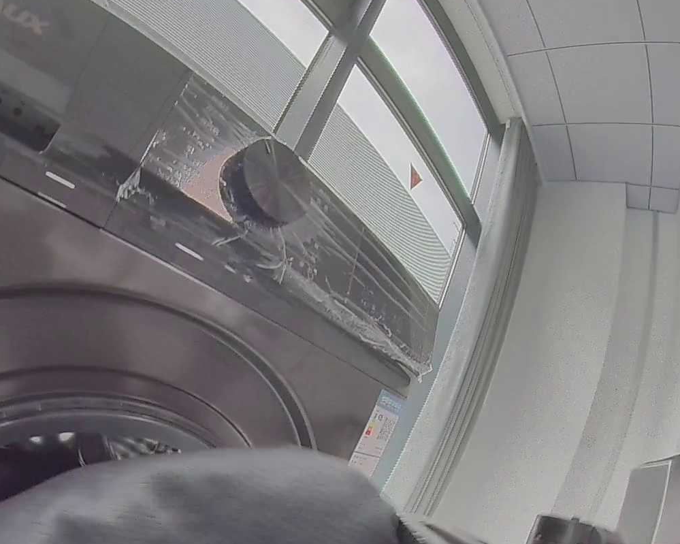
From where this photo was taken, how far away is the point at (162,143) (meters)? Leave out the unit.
0.181
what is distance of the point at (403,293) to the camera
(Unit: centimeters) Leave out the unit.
37.6
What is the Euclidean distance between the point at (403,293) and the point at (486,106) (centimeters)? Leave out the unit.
253.4
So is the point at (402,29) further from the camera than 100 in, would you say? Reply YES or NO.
NO
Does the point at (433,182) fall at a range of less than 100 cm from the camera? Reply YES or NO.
NO
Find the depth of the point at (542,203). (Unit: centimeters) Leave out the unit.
276.1
